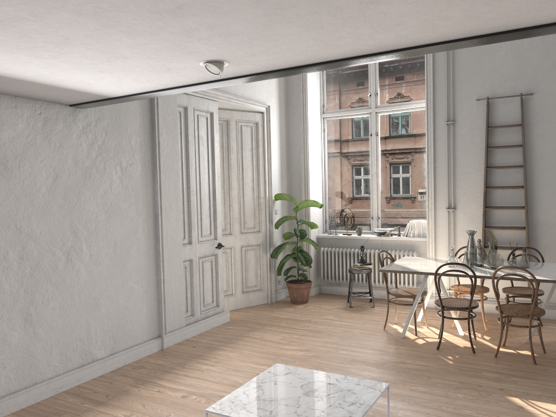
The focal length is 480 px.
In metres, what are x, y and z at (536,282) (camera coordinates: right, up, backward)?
(2.36, -0.63, -4.40)

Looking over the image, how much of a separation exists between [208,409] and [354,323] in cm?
343

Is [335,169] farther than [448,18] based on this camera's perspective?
Yes

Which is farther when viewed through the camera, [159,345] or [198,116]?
[198,116]

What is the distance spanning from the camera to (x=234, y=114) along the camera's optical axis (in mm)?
6729

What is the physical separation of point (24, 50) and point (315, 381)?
2.64 meters

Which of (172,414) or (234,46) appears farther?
(172,414)

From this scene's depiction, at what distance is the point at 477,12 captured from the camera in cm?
220

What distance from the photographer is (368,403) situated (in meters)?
2.85

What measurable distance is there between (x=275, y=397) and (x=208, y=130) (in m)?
3.76

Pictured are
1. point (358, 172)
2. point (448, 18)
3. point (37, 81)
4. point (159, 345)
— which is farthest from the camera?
point (358, 172)

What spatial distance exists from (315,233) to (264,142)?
171 cm

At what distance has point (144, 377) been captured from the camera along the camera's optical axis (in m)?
4.40

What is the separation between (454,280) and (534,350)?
1.74 m

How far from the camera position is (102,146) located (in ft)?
14.8

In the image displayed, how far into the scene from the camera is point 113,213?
463 cm

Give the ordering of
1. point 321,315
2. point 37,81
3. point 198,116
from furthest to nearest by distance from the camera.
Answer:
point 321,315 → point 198,116 → point 37,81

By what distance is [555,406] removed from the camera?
3612mm

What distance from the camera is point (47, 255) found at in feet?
13.2

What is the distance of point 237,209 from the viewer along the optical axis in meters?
6.79

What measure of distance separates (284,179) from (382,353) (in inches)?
136

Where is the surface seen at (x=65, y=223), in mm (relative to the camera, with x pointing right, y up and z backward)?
(-1842, -98, -4172)

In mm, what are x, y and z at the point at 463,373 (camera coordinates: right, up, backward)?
(1650, -1434, -4284)
